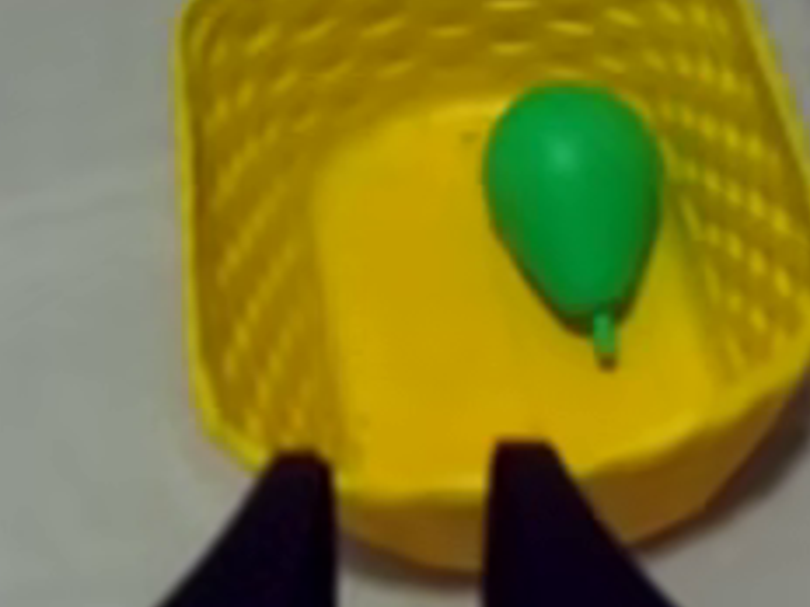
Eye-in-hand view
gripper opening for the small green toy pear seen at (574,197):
0.059 m
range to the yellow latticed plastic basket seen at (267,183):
0.463 m
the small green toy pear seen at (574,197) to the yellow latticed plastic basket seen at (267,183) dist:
0.106 m
